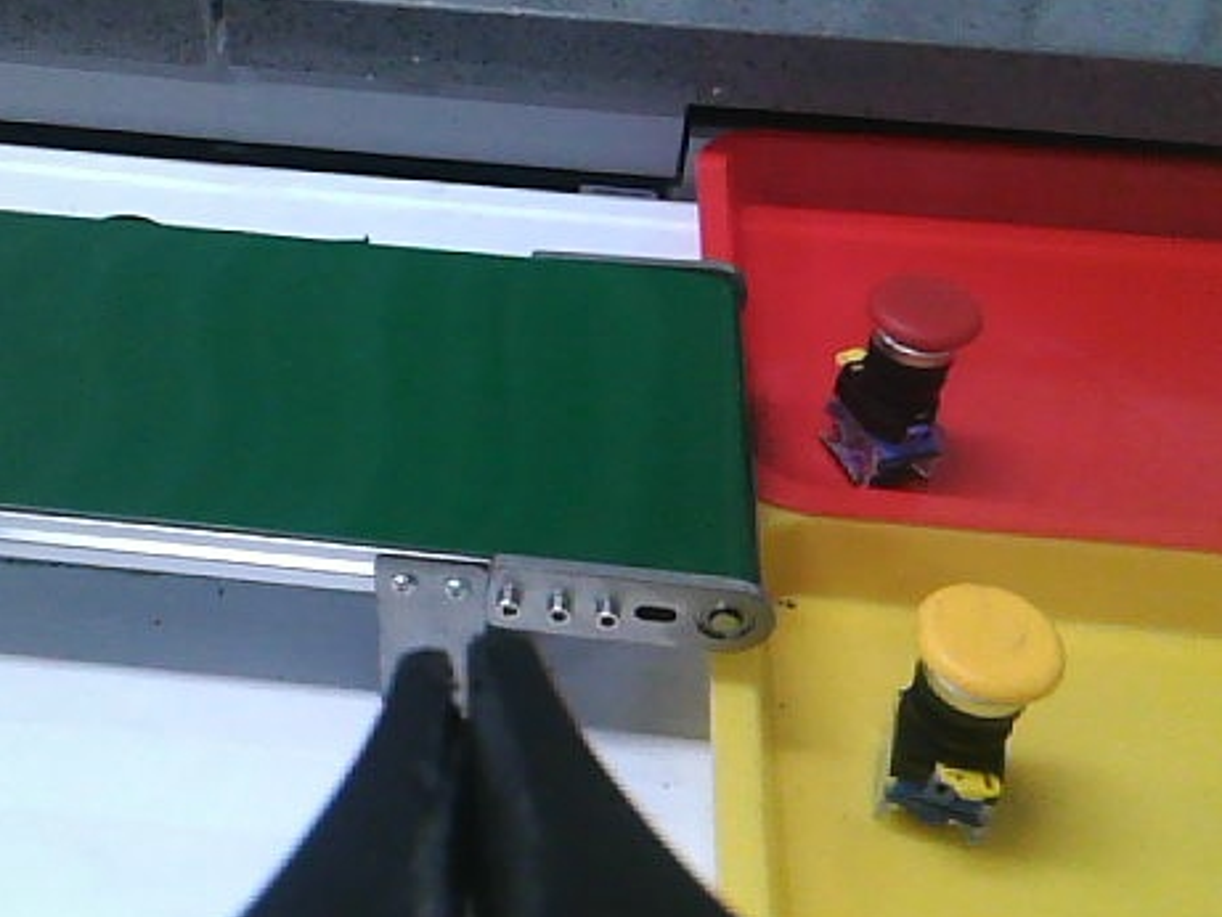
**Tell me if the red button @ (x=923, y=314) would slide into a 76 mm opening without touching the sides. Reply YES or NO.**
YES

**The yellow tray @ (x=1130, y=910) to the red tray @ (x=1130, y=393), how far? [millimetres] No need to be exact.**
The segment joining the yellow tray @ (x=1130, y=910) and the red tray @ (x=1130, y=393) has a length of 234 mm.

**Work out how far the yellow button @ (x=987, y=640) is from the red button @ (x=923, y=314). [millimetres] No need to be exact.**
The yellow button @ (x=987, y=640) and the red button @ (x=923, y=314) sit about 138 mm from each other.

